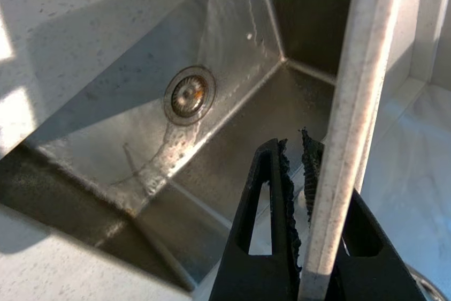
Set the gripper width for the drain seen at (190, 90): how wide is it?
11.6 cm.
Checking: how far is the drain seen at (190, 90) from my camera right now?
63.3 cm.
